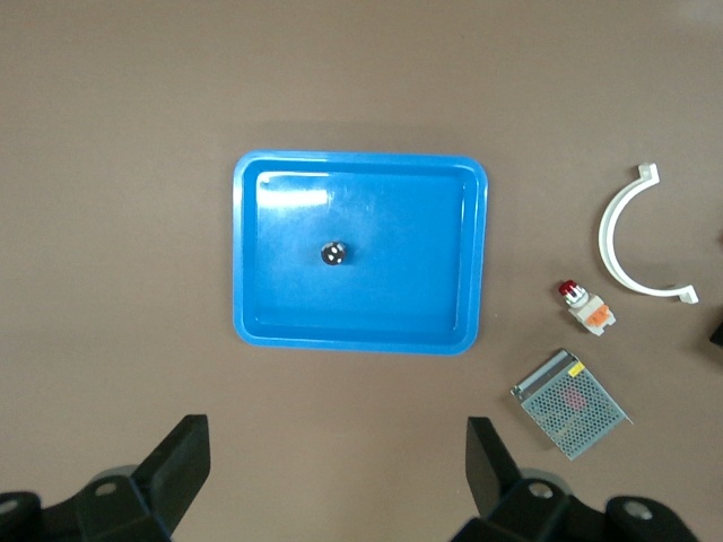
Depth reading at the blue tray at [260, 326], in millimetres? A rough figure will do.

617

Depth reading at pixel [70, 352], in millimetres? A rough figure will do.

642

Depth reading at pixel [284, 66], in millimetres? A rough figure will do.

583

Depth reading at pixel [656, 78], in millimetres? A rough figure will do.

572

